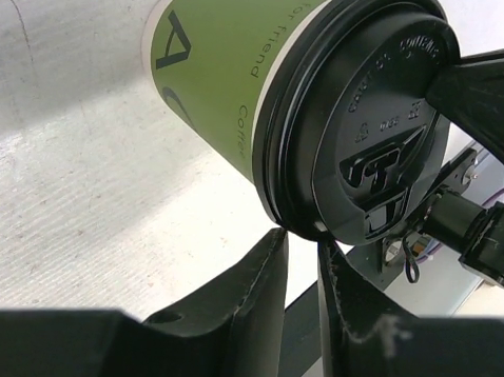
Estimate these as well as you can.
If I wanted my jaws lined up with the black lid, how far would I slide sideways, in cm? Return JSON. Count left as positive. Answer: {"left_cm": -1.5}
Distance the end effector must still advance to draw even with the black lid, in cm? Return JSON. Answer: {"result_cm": 0.6}
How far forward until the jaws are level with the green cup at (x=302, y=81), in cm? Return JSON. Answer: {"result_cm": 1.0}
